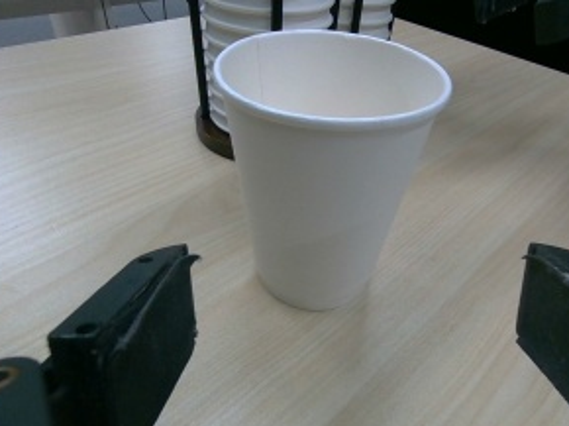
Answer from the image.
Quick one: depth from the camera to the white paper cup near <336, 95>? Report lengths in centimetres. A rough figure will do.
Approximately 20 cm.
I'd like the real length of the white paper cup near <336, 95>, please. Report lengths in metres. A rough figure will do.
It's 0.11 m long.
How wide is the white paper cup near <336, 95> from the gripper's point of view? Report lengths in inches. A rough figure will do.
Probably around 3 in.
